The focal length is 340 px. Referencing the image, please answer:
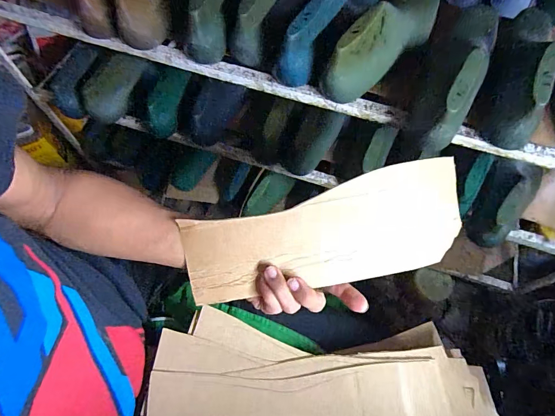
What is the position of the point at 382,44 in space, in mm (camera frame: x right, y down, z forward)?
(143, -224, 466)

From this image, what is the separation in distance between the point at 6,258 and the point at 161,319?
0.22 metres

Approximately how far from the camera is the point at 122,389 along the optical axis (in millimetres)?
332

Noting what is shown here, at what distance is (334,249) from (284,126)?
0.38m

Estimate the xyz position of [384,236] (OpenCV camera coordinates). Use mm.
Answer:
(117, 31, 375)

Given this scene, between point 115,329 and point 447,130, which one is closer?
point 115,329

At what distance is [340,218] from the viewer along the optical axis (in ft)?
1.20

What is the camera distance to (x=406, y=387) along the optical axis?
36.0cm

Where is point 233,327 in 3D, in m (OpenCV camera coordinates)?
(-0.051, 0.138, 0.396)

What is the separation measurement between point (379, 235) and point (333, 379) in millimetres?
165

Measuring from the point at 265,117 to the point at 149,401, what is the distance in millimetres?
515

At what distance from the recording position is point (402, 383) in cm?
36.2

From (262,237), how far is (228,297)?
3.02 inches

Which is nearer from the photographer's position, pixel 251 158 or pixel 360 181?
pixel 360 181

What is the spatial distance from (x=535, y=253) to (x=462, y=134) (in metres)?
0.61

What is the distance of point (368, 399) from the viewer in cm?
35.9

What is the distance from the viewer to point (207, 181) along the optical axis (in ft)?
3.11

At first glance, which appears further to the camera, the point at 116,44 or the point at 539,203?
the point at 539,203

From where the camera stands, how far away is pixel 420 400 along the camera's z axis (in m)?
0.35

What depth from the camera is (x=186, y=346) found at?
37.8 centimetres

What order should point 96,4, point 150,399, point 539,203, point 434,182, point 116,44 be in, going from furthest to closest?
1. point 539,203
2. point 116,44
3. point 96,4
4. point 434,182
5. point 150,399

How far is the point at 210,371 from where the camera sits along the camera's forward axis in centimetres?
37.0

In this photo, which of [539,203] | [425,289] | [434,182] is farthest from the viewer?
[425,289]
